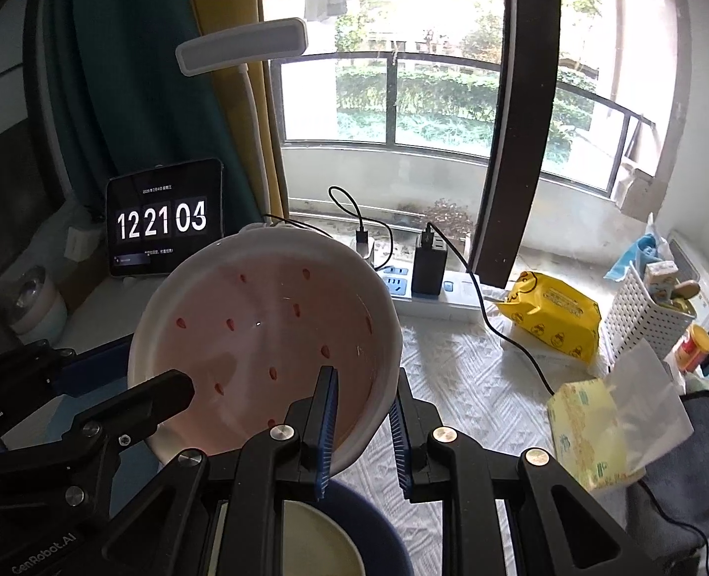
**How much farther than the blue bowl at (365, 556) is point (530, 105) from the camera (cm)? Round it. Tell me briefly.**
Estimated 17 centimetres.

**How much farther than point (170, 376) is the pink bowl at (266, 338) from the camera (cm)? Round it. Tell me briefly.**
Estimated 7 centimetres.

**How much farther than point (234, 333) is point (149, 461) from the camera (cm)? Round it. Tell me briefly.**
Estimated 6 centimetres.

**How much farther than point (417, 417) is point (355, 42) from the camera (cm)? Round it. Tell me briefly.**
Estimated 128 centimetres.

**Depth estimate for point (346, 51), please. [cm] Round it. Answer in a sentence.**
That's 142 centimetres.

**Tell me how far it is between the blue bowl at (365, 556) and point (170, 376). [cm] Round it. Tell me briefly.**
roughly 17 centimetres

